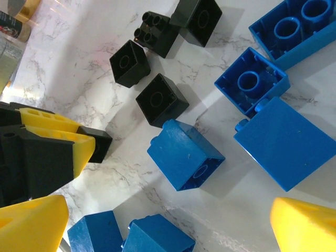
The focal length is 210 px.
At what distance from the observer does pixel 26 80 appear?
15.43 inches

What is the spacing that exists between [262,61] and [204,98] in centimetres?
5.4

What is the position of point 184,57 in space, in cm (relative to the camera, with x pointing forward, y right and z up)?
(18.6, 1.5, 6.4)

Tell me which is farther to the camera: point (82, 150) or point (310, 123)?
point (82, 150)

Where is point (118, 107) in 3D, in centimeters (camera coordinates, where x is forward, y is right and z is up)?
(22.7, -5.5, 2.2)

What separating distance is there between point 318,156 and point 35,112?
0.740ft

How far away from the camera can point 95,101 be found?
0.834 ft

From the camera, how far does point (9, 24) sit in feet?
1.301

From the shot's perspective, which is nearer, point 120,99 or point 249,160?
point 249,160

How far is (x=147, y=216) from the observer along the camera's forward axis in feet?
0.554

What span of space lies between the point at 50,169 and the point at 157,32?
0.479ft

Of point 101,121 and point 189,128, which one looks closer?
point 189,128

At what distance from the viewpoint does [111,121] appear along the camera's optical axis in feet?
0.755

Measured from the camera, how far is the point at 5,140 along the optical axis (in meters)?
0.137

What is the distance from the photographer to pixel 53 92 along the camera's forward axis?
0.322 meters

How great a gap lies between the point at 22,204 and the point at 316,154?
5.01 inches

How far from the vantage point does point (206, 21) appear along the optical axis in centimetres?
16.4
